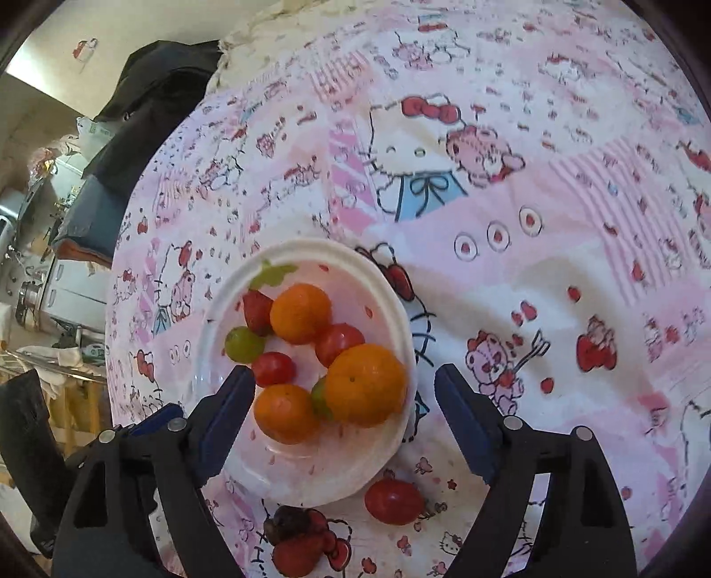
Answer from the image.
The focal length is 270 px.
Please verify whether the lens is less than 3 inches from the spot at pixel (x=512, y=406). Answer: No.
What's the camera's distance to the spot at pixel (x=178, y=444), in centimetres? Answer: 6.1 centimetres.
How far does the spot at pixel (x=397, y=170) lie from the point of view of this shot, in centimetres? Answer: 18.7 centimetres.
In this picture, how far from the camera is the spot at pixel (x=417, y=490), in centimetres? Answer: 12.3 centimetres.
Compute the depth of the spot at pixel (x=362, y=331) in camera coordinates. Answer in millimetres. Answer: 182 millimetres.
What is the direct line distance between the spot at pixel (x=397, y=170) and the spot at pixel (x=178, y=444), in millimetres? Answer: 206 millimetres.
